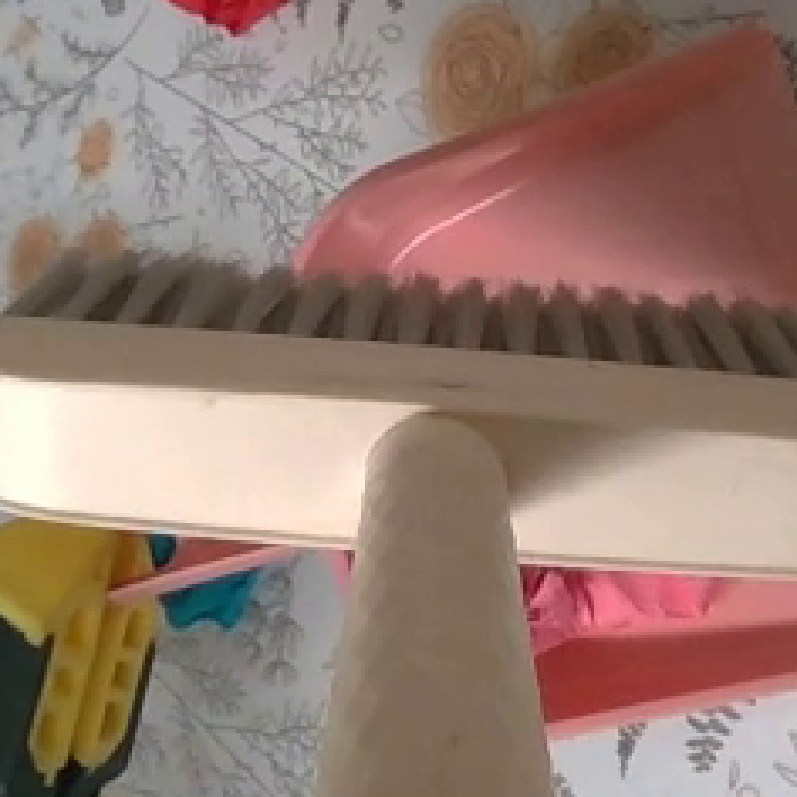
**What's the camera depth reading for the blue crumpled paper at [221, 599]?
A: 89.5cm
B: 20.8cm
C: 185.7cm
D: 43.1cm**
D

